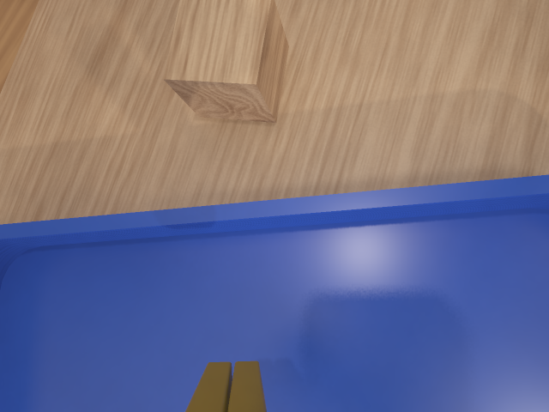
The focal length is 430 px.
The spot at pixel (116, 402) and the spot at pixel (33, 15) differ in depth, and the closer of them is the spot at pixel (116, 402).
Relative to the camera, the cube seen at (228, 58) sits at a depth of 14.2 centimeters.
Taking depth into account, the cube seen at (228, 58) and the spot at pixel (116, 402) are 12.8 centimeters apart.
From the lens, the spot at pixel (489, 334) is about 13.7 centimeters away.
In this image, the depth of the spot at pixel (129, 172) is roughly 17.9 centimeters.
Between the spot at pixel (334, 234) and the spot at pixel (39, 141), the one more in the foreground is the spot at pixel (334, 234).
